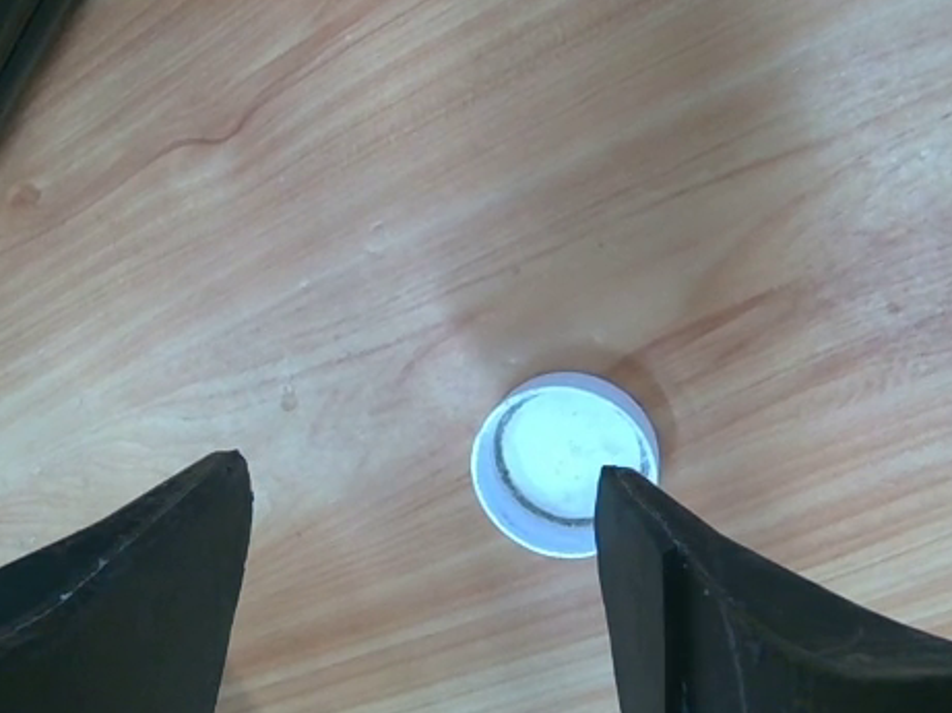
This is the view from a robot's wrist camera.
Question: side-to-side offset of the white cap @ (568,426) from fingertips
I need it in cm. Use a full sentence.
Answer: The left/right gap between the gripper fingers and the white cap @ (568,426) measures 3.1 centimeters right.

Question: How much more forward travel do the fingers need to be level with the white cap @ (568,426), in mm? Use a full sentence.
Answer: Depth-wise, along the approach, the white cap @ (568,426) lies in front of the fingers by 34 millimeters.

